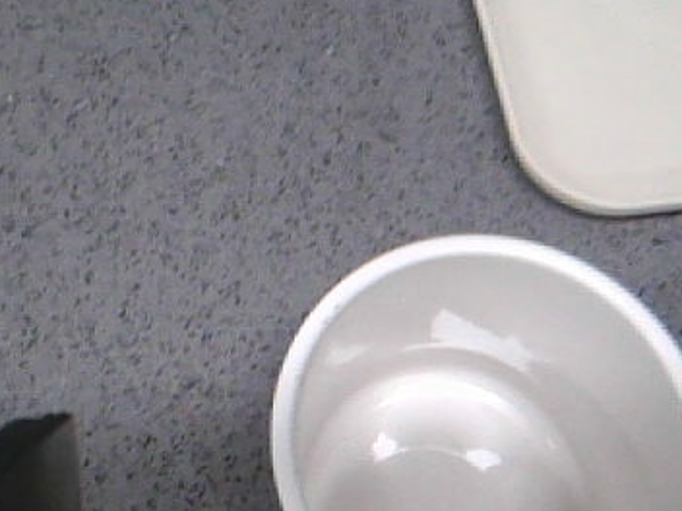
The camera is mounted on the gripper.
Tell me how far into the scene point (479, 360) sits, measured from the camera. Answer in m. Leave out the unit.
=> 0.262
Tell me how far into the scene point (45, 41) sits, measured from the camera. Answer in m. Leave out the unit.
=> 0.340
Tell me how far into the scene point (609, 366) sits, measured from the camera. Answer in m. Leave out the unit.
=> 0.228
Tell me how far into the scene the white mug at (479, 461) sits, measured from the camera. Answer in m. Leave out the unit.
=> 0.280
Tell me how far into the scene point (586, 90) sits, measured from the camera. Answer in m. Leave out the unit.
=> 0.340
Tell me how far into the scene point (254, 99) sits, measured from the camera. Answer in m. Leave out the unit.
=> 0.333
